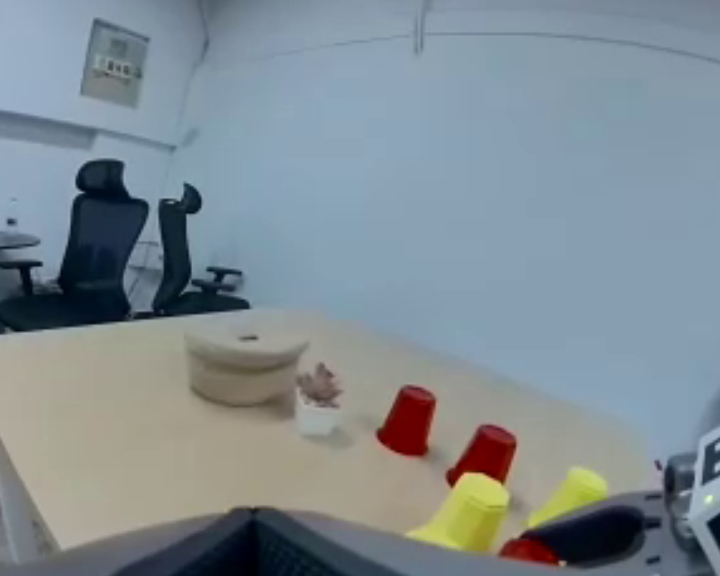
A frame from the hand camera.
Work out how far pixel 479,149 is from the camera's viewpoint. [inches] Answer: 71.0 in.
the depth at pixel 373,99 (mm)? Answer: 2023 mm.
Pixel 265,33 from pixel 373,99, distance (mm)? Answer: 1029 mm.
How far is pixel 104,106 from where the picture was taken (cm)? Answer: 207.5 cm.
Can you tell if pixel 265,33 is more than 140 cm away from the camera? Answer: Yes.
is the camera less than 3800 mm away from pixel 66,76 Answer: Yes.
